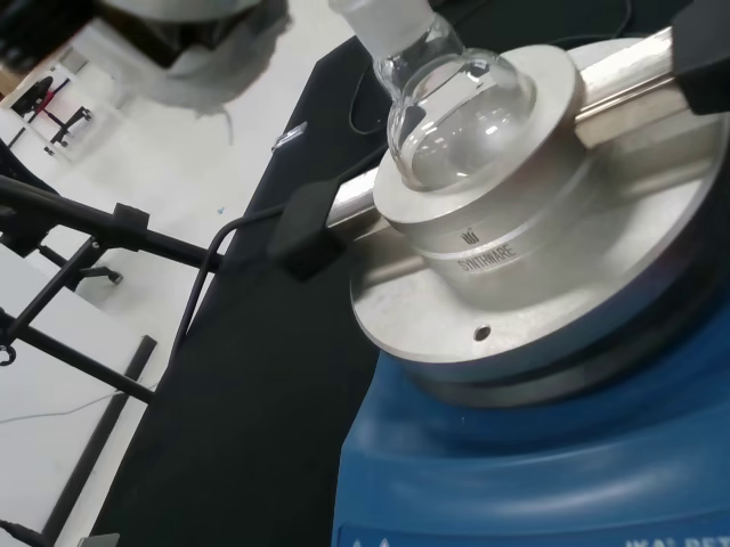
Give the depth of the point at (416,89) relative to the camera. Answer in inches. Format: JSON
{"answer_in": 8.3}
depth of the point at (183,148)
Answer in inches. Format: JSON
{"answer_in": 133.1}
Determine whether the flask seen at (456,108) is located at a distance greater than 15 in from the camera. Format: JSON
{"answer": false}
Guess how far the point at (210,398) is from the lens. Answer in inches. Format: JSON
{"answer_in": 18.5}
